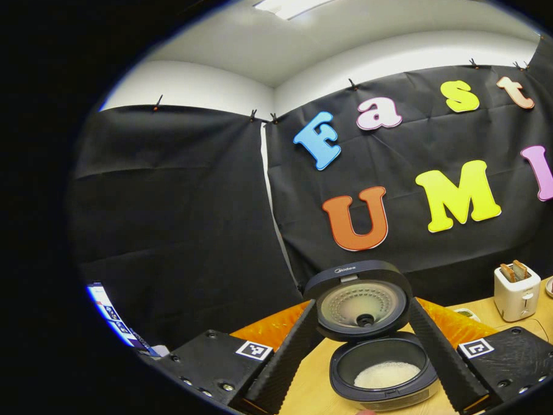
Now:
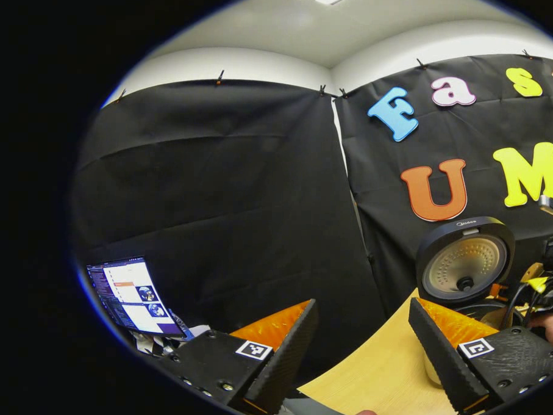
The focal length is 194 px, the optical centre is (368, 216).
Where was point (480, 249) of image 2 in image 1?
[368, 292]
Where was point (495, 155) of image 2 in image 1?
[418, 180]
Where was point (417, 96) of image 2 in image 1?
[343, 120]
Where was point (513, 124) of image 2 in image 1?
[439, 144]
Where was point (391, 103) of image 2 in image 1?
[316, 129]
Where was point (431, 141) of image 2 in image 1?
[353, 169]
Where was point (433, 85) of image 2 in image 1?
[360, 107]
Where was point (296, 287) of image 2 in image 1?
[229, 318]
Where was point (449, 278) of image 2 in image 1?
[345, 317]
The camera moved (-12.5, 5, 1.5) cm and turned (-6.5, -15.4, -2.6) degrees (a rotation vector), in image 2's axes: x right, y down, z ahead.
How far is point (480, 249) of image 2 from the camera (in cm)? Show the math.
Match in image 1: (368, 292)
Lens distortion: too large to triangulate
Depth ~ 32.0 cm
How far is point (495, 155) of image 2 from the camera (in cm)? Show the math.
Match in image 1: (418, 180)
Lens distortion: too large to triangulate
Depth ~ 66.7 cm
